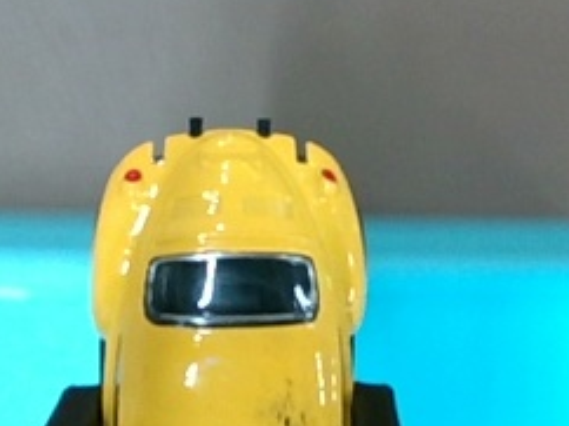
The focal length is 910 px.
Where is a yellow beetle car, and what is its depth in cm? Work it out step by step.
Location: (231, 238)
Edges: (102, 382), (351, 382)
Span in the image = 351 − 102 = 249 px
Real span ≈ 4.0 cm
Distance = focal length × real span / span in the image = 910 × 4.0 / 249 = 14.6 cm
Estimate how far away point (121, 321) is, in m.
0.145
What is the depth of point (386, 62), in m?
0.360
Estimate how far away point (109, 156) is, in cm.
35.2
